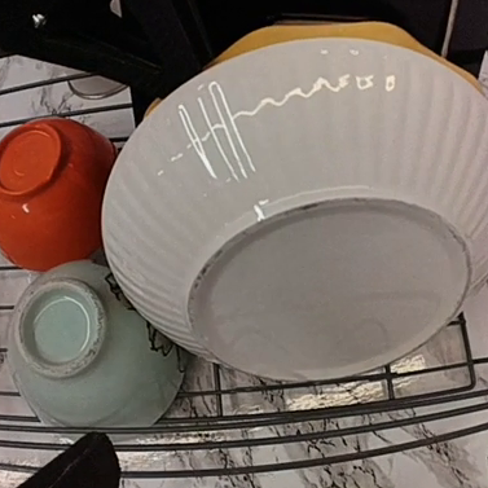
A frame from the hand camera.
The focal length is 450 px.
**Question:** Relative to the gripper's fingertips, which is farther away, the white bowl seen at (307, 209) or the dish rack seen at (233, 422)?
**Answer:** the dish rack

**Question:** Taking the dish rack seen at (233, 422) as reference, does the orange bowl seen at (45, 172) lie to the right or left of it in the picture?
**Answer:** left

**Question:** Which is true of the orange bowl seen at (45, 172) compared with the white bowl seen at (307, 209): it is farther from the camera, or it is closer to the camera?
**Answer:** farther

**Question:** With respect to the dish rack seen at (233, 422), does the orange bowl seen at (45, 172) appear down or up in the frame?
**Answer:** up

